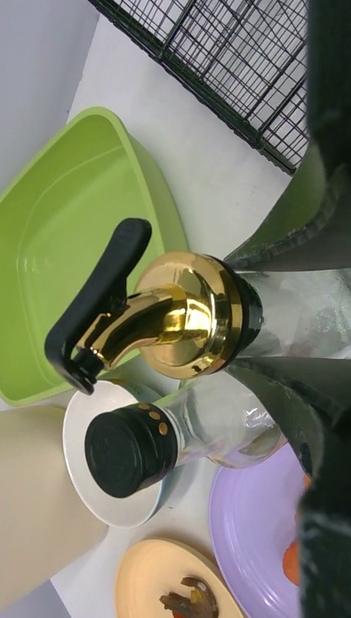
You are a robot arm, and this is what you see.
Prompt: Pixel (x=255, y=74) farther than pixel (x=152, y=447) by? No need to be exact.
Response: ~23cm.

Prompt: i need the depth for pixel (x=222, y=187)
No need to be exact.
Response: ~40cm.

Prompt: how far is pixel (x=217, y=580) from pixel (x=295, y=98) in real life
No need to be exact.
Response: ~47cm.

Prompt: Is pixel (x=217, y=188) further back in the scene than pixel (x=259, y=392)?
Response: Yes.

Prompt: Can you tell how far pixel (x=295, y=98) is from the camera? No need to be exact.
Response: ~34cm.

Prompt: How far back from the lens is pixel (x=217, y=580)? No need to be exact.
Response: ~38cm.

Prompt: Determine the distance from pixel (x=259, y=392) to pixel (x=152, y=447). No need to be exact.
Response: ~5cm.

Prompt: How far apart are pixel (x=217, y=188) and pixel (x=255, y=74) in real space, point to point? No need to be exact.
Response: ~11cm.

